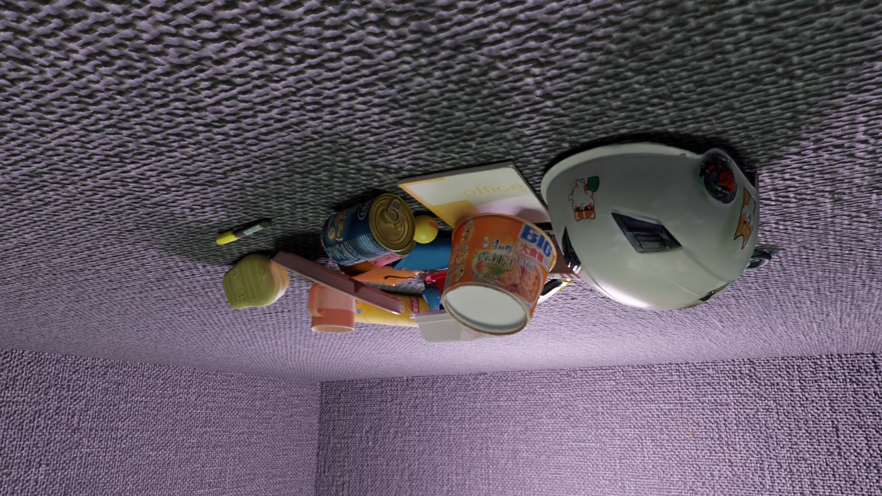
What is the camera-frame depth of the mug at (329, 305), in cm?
120.0
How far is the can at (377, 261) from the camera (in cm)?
94.5
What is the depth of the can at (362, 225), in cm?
83.6
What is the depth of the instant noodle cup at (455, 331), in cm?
109.2
